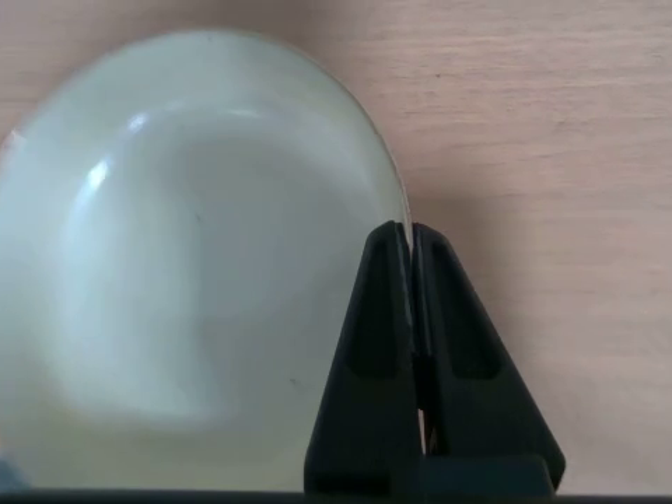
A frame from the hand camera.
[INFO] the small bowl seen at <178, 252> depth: 16.6 centimetres.
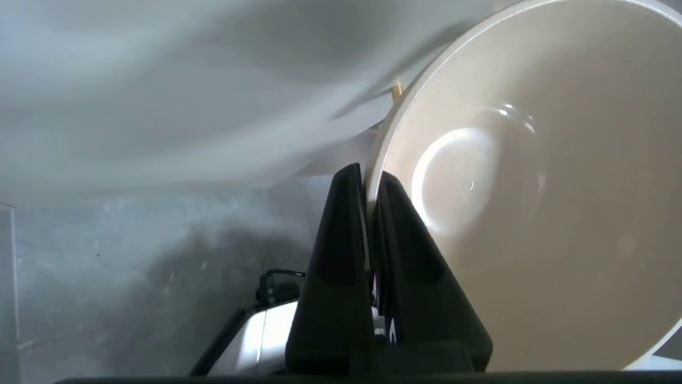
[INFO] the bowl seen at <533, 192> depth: 18.6 centimetres.
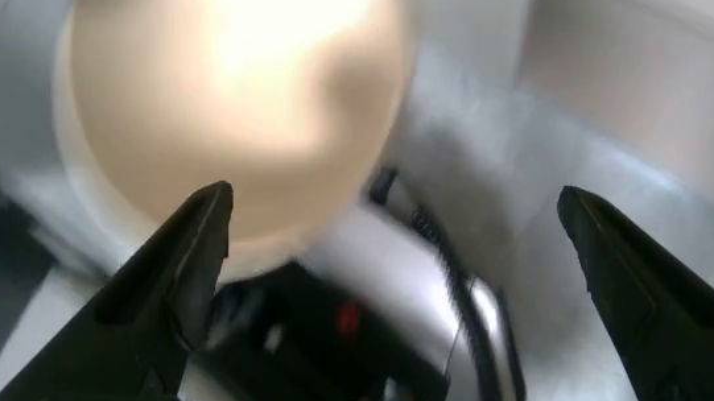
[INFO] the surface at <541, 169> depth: 63.4 centimetres.
